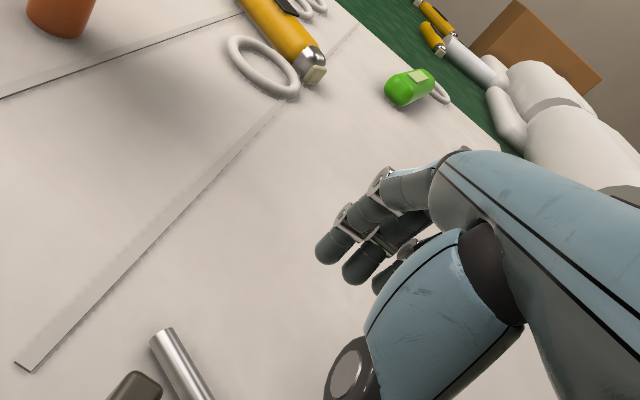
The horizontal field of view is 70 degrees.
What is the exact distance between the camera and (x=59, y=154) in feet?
0.946

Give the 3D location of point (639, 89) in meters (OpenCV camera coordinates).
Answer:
(1.708, -0.591, 2.445)

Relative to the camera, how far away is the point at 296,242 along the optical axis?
14.88 inches

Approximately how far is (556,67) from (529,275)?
2.030 m

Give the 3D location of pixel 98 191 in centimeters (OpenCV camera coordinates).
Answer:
(-14.0, -0.5, 28.8)

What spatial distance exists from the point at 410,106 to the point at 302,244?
0.561 meters

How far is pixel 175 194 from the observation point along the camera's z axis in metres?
0.328

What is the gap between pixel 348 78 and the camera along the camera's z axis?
0.746 m

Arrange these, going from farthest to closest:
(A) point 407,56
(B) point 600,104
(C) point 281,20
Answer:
(B) point 600,104 → (A) point 407,56 → (C) point 281,20

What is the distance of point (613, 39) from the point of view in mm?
2362

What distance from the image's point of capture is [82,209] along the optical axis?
0.893 feet

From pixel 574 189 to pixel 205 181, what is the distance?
29.5 centimetres

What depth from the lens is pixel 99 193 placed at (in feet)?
0.943

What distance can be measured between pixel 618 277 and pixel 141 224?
0.275 m

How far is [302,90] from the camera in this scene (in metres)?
0.596

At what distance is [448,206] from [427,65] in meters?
1.229

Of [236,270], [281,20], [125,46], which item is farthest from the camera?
[281,20]

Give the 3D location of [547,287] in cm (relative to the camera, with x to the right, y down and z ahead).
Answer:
(3.8, 1.5, 7.7)

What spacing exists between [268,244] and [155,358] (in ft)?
0.436

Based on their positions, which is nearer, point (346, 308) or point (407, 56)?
point (346, 308)

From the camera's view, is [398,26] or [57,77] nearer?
[57,77]

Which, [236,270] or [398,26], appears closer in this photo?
[236,270]

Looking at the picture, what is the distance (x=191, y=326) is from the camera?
0.266 meters
